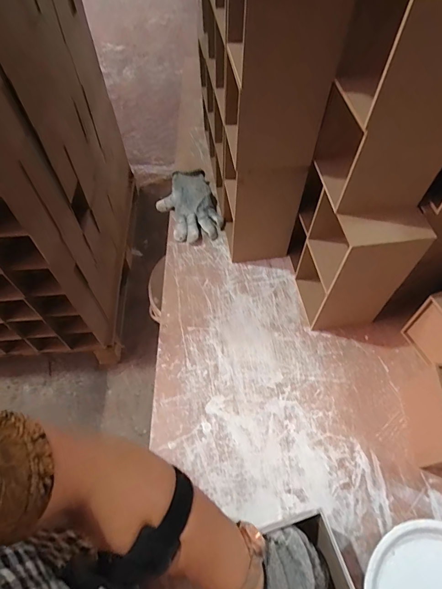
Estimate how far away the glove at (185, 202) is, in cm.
73.9
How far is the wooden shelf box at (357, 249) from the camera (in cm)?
55.9
